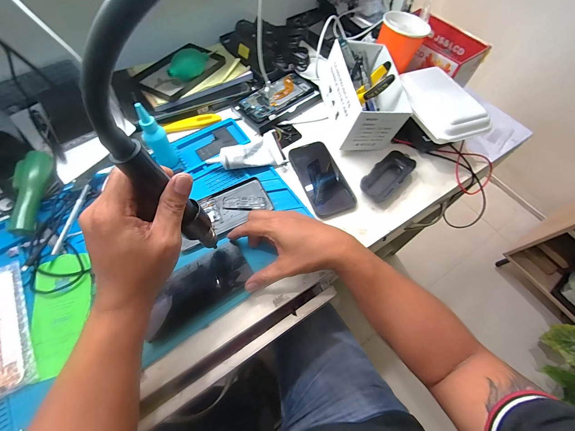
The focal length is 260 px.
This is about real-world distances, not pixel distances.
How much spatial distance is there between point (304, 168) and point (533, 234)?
1.180m

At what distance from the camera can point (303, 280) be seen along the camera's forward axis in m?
0.388

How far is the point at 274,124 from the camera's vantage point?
1.710ft

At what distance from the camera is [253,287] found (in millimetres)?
360

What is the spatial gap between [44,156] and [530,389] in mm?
730

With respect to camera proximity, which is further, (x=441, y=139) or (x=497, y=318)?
(x=497, y=318)

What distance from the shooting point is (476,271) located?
3.863 feet

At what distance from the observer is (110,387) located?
23.1cm

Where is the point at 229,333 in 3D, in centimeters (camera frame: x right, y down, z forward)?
(-8.1, 16.3, 36.1)

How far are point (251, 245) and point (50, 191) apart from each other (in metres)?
0.346

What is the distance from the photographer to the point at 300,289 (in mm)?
385

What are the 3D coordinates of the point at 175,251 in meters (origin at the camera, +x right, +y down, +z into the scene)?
(-0.108, 0.035, 0.251)

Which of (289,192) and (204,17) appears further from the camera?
(204,17)

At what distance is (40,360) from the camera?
331 mm

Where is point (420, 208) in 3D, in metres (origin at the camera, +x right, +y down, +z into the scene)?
(0.226, -0.012, 0.442)

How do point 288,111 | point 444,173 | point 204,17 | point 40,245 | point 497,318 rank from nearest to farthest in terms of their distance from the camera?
point 40,245
point 444,173
point 288,111
point 204,17
point 497,318

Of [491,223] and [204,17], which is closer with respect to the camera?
[204,17]

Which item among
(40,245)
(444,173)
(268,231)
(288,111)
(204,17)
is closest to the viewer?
(268,231)

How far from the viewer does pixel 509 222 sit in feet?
3.968

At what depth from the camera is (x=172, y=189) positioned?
25.0 cm

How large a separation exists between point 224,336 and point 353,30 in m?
0.735

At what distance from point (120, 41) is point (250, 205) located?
0.295 meters

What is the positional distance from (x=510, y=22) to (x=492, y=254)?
3.075 feet
